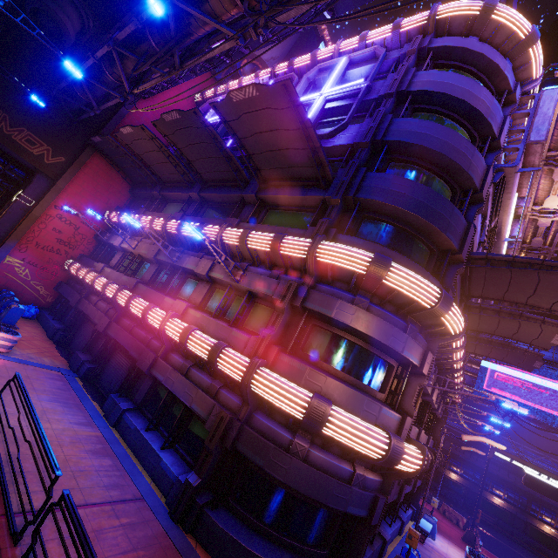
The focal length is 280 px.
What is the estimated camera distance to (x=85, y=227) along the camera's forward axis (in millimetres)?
21562

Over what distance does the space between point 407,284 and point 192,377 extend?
27.3ft

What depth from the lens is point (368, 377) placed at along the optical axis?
30.2 feet

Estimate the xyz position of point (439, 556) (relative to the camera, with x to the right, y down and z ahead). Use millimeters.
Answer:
(8842, 15264, 15336)

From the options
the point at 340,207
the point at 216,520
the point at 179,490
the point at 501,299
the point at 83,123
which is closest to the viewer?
the point at 216,520

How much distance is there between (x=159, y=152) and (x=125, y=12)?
8.16 m

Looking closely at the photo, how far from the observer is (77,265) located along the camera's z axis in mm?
19656

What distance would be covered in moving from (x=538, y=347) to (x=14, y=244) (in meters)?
33.3

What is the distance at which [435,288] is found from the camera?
8.79m

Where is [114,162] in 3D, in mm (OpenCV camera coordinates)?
(-12766, -9041, 21672)

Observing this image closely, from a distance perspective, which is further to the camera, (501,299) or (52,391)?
(501,299)

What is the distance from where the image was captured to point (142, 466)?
9.39 metres

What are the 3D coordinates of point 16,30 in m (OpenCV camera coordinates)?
(-17.31, -16.39, 18.38)

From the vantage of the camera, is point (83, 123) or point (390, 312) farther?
point (83, 123)

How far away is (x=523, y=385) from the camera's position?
23781 millimetres

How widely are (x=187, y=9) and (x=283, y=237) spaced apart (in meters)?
8.25

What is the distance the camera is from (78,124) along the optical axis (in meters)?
21.6

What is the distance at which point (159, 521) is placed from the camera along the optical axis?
24.3 ft

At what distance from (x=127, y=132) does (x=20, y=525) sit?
17.6 metres

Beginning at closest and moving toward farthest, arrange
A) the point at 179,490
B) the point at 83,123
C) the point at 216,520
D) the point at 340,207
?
1. the point at 216,520
2. the point at 179,490
3. the point at 340,207
4. the point at 83,123

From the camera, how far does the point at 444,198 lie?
10328 mm

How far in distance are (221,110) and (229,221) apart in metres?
4.71
